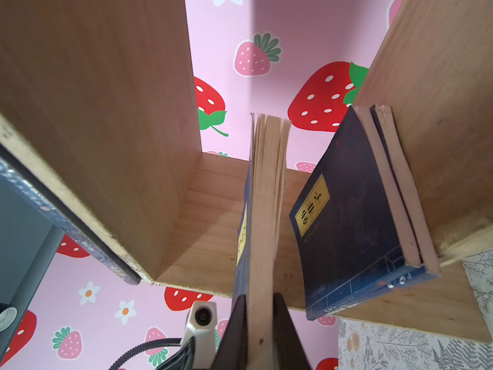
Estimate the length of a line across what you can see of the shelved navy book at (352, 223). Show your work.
Real size: about 13.0 cm
Edge pixels: (328, 146), (375, 297)
Size in the image = sqrt((375 - 328)^2 + (297 - 146)^2) = 158 px
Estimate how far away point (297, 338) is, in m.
0.070
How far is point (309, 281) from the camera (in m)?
0.262
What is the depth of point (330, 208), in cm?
22.0
